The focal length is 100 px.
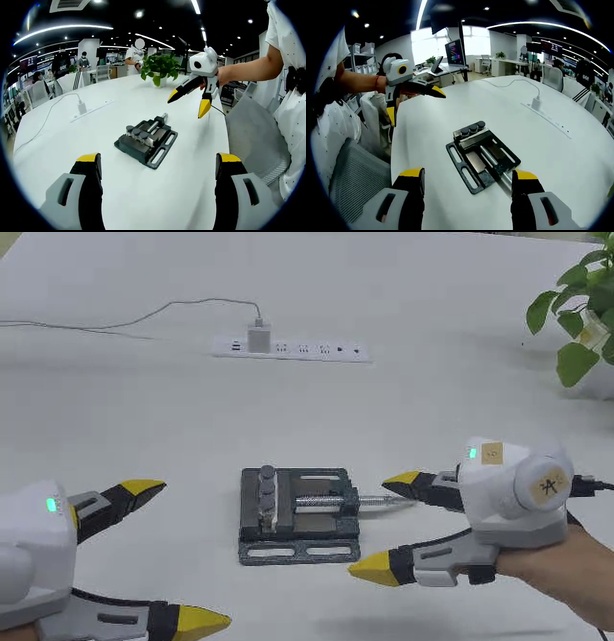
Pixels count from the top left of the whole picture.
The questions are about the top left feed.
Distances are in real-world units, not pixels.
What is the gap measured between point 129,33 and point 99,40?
1943 millimetres

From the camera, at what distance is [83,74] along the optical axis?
870 millimetres

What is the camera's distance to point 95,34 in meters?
3.603

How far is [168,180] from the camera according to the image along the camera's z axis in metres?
0.178

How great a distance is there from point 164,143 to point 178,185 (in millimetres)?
130

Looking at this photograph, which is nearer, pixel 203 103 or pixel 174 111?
pixel 203 103

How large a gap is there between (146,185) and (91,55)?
6420 mm

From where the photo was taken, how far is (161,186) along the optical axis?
165mm

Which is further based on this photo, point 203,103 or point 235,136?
point 235,136

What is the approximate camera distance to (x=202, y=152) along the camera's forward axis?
248 mm

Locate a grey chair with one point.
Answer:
[254,139]

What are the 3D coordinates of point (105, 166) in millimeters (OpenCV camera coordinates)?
(-121, 129, 190)

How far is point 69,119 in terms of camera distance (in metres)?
0.331

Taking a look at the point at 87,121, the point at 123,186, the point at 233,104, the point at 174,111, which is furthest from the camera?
the point at 233,104

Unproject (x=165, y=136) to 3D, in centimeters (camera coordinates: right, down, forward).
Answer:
(2.5, 7.2, 28.6)

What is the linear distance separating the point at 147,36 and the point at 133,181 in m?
6.414

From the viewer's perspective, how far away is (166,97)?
2.038 feet

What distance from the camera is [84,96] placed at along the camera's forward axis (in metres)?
0.597

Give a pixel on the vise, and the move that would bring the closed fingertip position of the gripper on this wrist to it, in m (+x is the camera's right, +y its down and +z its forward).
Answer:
(146, 140), offset (-0.027, 0.008, 0.108)
